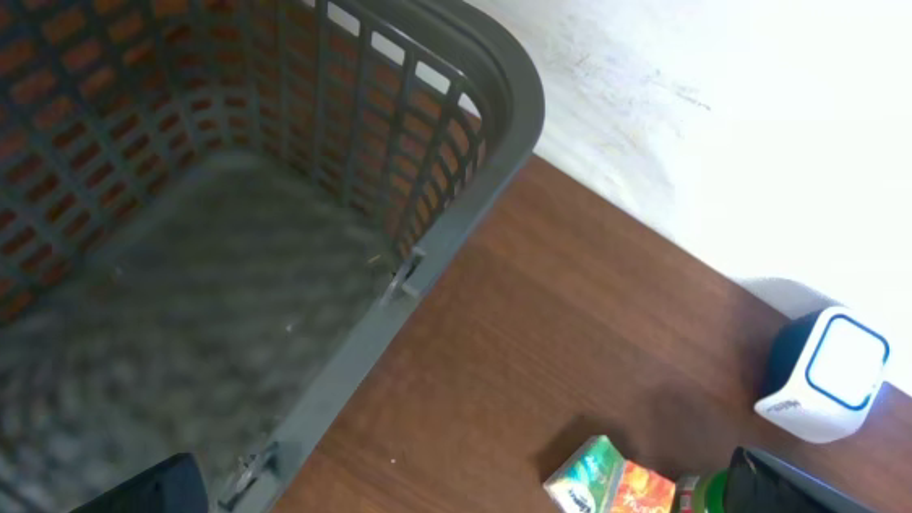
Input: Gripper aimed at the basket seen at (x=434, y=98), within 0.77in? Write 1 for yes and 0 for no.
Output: 0
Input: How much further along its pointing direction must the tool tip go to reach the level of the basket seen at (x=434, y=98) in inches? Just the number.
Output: 11.6
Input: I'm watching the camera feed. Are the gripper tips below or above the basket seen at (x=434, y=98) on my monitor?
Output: below
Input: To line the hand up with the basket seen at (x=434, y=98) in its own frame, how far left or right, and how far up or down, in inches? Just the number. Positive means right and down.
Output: -0.9, -1.4
